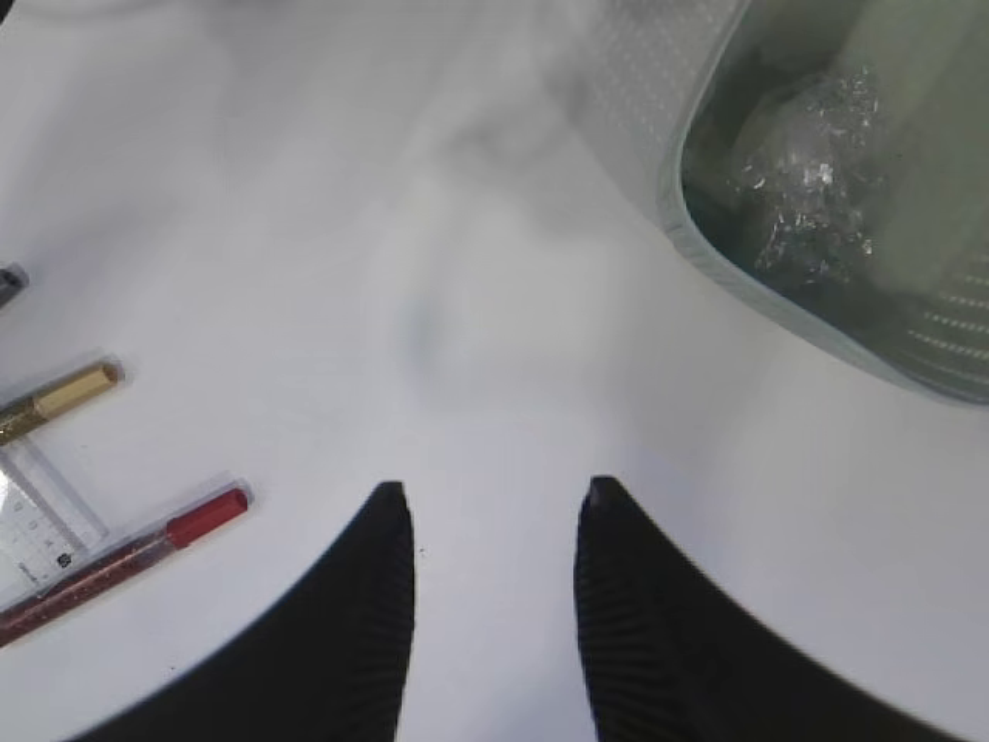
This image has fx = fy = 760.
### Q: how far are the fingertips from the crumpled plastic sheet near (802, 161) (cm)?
approx. 23.3 cm

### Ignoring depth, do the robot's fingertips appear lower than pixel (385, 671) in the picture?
no

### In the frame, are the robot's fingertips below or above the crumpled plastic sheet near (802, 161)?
below

